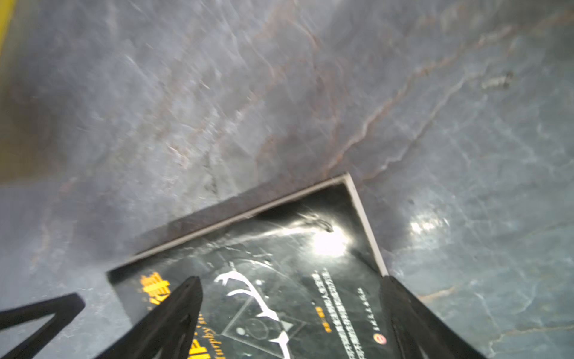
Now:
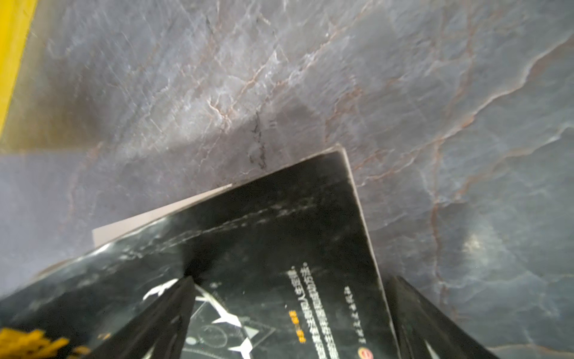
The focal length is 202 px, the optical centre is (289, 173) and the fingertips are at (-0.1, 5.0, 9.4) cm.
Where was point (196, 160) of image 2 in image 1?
[162, 189]
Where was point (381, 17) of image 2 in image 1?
[282, 90]
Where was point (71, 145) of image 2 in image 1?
[42, 180]
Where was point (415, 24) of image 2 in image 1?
[302, 96]
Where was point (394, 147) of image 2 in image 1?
[301, 176]
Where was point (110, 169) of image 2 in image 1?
[84, 200]
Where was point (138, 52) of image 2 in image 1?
[104, 103]
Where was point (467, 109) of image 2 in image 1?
[338, 149]
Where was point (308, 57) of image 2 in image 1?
[238, 114]
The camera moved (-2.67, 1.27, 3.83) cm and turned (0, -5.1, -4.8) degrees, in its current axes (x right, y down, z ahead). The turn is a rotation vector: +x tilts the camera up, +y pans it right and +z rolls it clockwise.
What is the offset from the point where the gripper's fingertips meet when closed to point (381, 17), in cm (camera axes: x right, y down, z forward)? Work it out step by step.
Same point in image 1: (282, 90)
Lens distortion: small
Without the rotation = (282, 90) rotated by (0, 5.1, 4.8) degrees = (307, 90)
Parallax in x = 307 - 381 = -74 px
Pixels from centre = 307 - 289 = 18 px
Depth = (focal length · move right - pixels from centre · move ahead) / parallax = (202 · (-2.67) - 18 · 3.83) / (-74) = (-539.34 - 68.94) / (-74) = -608.28 / (-74) = 8.2 cm
Right of the camera ≈ 3.8 cm
Down from the camera ≈ -6.0 cm
From the fingertips = (right, down, depth) - fingertips = (3.8, -6.0, 8.2) - (-0.1, 5.0, 9.4) = (3.9, -11.0, -1.2) cm
Would closing now pinch that exact spot? no
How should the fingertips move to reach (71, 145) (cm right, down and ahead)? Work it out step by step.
Same point in image 1: (42, 180)
Lens distortion: small, but non-square pixels can throw off triangulation
Depth ≈ 19.8 cm
Right of the camera ≈ -21.5 cm
Down from the camera ≈ -2.6 cm
From the fingertips = (right, down, depth) - fingertips = (-21.5, -2.6, 19.8) - (-0.1, 5.0, 9.4) = (-21.4, -7.6, 10.4) cm
Would closing now pinch that exact spot? no
